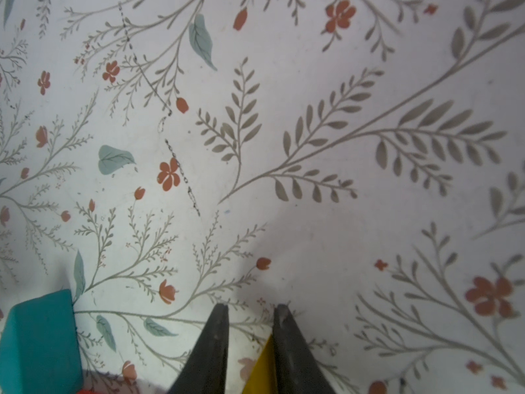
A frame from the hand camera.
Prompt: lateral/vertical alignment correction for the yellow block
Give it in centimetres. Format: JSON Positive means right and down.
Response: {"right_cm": 0.3, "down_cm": 0.4}

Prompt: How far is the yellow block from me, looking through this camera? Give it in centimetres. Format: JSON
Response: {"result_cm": 7.9}

